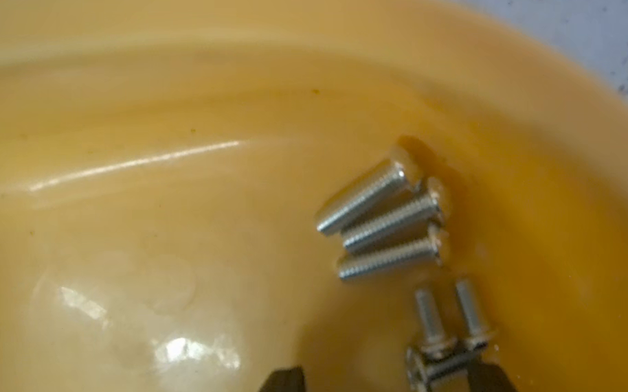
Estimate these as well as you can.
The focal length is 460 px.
> I need the actual distance from point (19,333) to point (515,224), not the on-screen one.
4.3 inches
> For the log: distance between point (43,243) and point (230,223)?
1.5 inches
> Point (626,118) and point (150,243): distance?
4.2 inches
> Taking 3 inches as the threshold, is point (43,243) beyond it from the camera? Reply YES or NO.
YES
> How far does the camera sit from point (515,224)?
3.8 inches
> please estimate depth for point (150,243)
4.2 inches
> Looking at this photo, would you say point (19,333) is nearer to the camera than point (626,118)? Reply YES or NO.
NO
